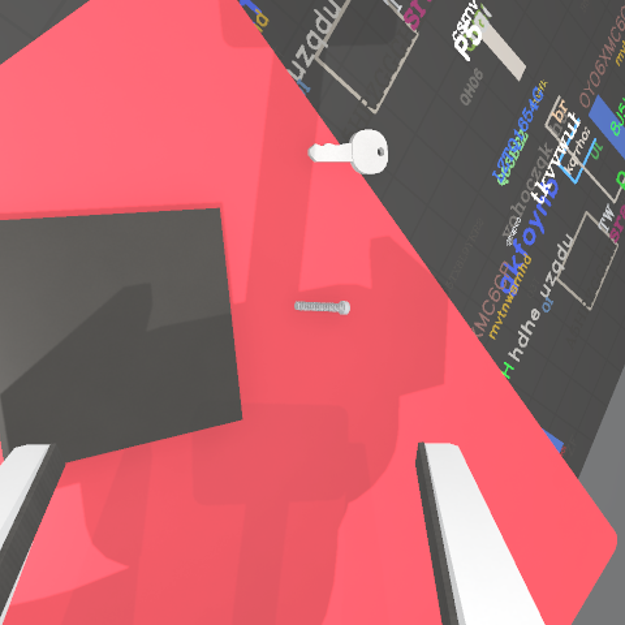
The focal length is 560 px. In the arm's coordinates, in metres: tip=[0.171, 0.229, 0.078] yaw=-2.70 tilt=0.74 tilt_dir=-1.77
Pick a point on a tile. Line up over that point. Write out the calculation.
Tile: pixel (106, 328)
Spot straight below the gripper: (138, 369)
Offset right in the image ≈ -0.010 m
Offset up in the image ≈ 0.016 m
Image right, in the arm's axes = (cos(yaw), sin(yaw)) = (cos(-2.70), sin(-2.70)) = (-0.904, -0.427)
Image up, in the arm's axes = (-sin(yaw), cos(yaw)) = (0.427, -0.904)
Move = offset right · image right + offset up · image up = -0.010 · (-0.904, -0.427) + 0.016 · (0.427, -0.904) = (0.016, -0.010) m
New position = tip + move = (0.171, 0.229) + (0.016, -0.010) = (0.187, 0.219) m
Length of the move = √(0.016² + (-0.010)²) = 0.019 m
Lined up already (within 0.02 m)? 0.019 < 0.02, so yes
